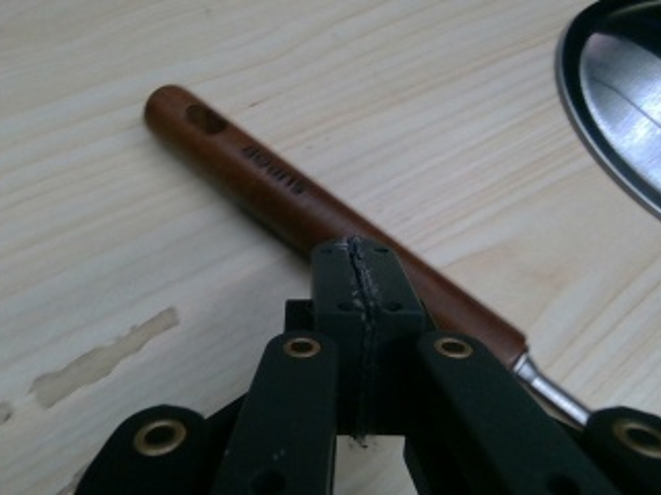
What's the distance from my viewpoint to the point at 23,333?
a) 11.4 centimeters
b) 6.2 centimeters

a

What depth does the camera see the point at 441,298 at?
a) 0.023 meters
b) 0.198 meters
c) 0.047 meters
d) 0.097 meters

d

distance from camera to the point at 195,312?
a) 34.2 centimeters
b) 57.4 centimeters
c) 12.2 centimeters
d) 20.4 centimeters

c

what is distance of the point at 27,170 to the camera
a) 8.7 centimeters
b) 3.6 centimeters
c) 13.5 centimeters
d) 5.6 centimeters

c

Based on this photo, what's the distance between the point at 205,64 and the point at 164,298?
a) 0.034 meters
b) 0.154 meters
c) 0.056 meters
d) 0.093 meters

d

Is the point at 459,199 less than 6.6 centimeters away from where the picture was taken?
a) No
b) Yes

a

